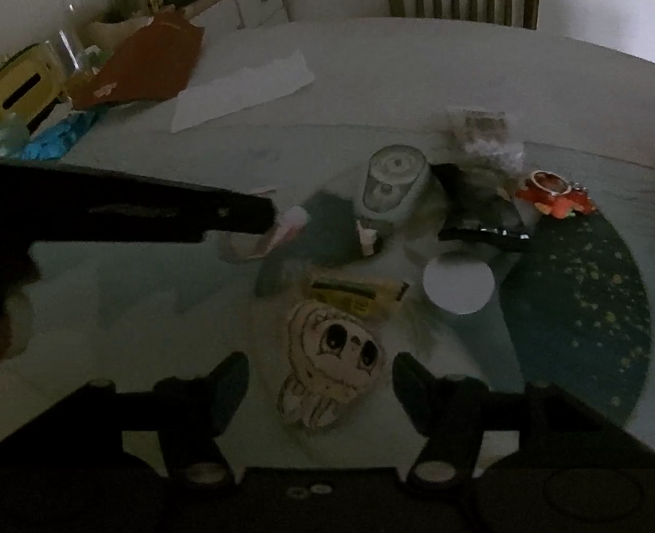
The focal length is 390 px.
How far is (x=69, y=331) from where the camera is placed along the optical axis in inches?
9.38

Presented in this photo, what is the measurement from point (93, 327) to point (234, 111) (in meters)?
0.256

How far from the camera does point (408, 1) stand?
951 millimetres

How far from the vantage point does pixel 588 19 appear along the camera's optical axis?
2.597 ft

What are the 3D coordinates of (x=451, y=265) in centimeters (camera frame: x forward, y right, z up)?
(20.2, 6.7, 0.0)

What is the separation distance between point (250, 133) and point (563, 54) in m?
0.393

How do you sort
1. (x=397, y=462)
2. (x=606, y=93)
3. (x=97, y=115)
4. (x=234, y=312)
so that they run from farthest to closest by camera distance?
(x=97, y=115), (x=606, y=93), (x=234, y=312), (x=397, y=462)

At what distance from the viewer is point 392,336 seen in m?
0.199

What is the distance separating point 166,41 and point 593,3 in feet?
3.767

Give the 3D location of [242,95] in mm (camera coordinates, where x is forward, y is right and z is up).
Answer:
(396, -93, 190)

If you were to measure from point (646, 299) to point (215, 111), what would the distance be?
0.421m

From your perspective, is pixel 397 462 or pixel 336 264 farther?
pixel 336 264

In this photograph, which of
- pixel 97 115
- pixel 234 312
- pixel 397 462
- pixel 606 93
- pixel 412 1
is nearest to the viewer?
pixel 397 462

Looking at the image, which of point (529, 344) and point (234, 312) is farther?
point (234, 312)

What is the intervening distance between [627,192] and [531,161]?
83 millimetres

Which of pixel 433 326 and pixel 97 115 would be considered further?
pixel 97 115

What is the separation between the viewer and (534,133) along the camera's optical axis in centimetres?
27.9

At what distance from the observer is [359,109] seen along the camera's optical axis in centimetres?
33.3

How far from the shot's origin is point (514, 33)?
41.0cm

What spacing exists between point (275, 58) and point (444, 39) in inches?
8.57

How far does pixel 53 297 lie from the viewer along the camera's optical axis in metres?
0.262

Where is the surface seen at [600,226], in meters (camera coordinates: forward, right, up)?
(0.214, 0.184, 0.027)

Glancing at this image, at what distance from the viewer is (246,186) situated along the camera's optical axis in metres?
0.294
